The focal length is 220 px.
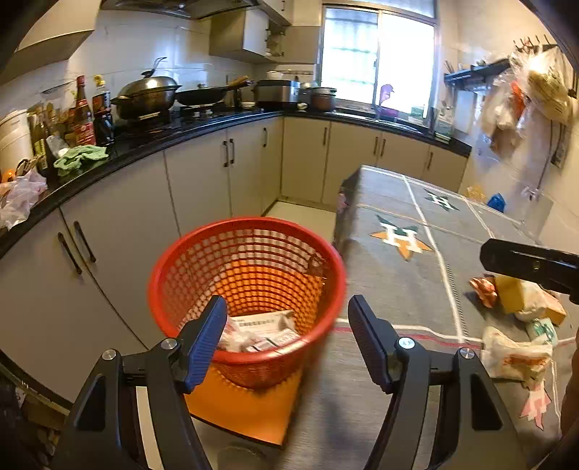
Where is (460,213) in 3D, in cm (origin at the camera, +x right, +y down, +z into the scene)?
(41.0, -6.4, 41.1)

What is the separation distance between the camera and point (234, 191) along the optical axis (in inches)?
44.72

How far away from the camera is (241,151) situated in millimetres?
1084

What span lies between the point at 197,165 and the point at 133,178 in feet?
1.017

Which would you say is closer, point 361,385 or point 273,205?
point 361,385

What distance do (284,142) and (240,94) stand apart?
0.546 metres

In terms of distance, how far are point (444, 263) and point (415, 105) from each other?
2045mm

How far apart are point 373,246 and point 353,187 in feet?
1.282

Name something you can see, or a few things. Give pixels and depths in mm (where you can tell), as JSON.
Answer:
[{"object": "L-shaped black stone countertop", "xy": [203, 126], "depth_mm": 735}, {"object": "rice cooker", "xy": [278, 92], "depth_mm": 1356}, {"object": "red basket", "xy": [250, 289]}, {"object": "lidded steel wok", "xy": [146, 96], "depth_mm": 606}, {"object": "bright window", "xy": [376, 58]}]

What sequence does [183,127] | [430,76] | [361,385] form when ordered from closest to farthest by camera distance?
[361,385], [183,127], [430,76]

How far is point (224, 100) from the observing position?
57.76 inches

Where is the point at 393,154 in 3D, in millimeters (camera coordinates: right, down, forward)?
(742, -606, 1367)

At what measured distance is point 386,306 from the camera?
0.198m

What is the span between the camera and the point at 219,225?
11.46 inches

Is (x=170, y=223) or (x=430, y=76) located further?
(x=430, y=76)

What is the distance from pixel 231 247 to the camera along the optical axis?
0.312 metres

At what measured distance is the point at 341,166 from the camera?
155.5 centimetres

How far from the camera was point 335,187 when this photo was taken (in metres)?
1.661
